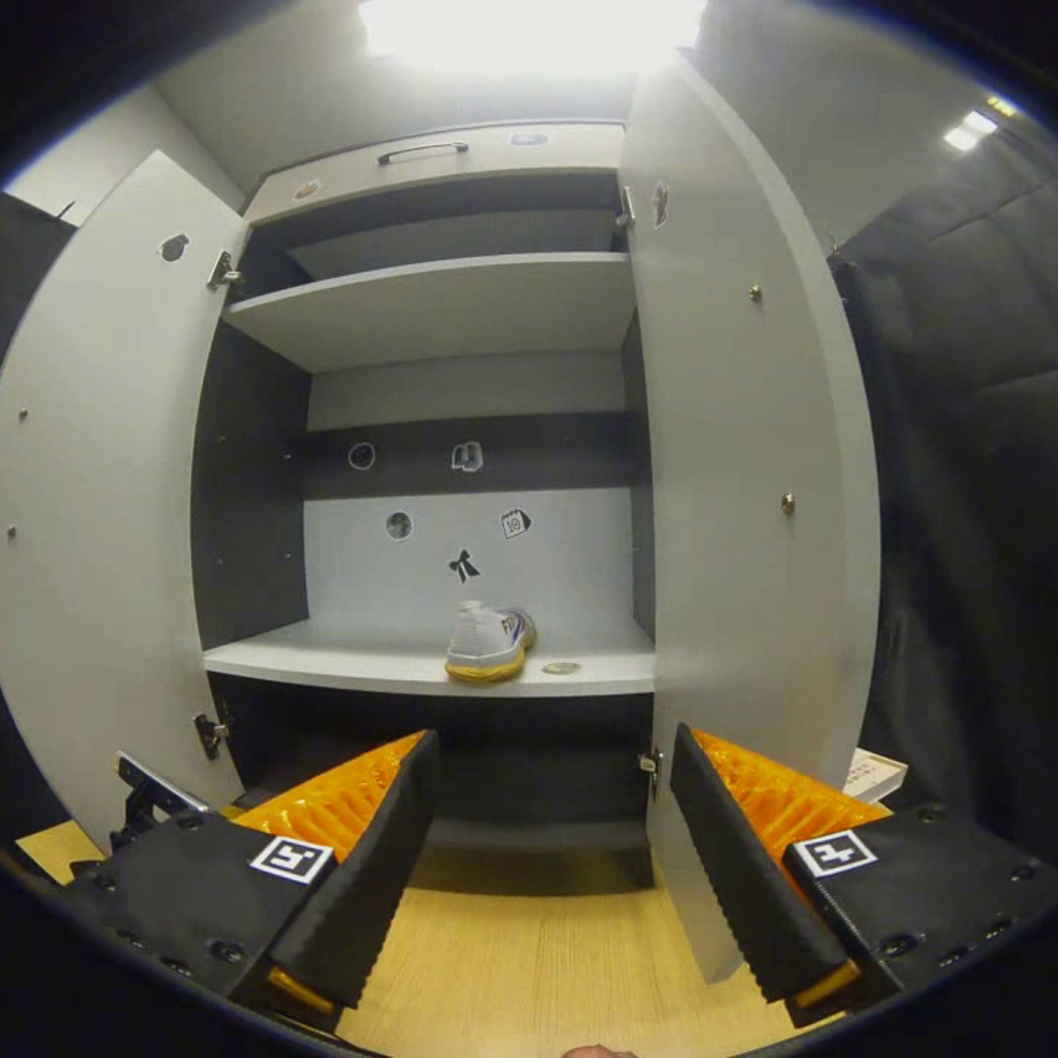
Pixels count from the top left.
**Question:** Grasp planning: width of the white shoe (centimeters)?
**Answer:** 6.4 centimeters

